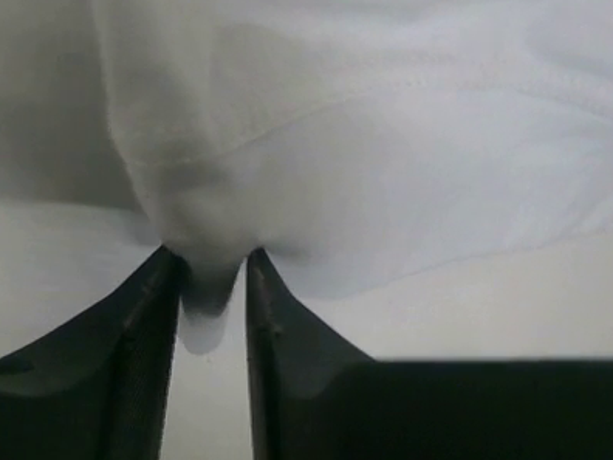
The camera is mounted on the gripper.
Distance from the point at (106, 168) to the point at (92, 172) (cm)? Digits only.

0.3

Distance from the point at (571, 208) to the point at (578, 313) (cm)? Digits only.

11.0

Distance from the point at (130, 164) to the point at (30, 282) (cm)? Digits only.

4.2

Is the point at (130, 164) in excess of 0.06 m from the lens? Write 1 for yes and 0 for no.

1

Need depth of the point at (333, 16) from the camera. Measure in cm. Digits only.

13.8

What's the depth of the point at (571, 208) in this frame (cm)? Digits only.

24.3

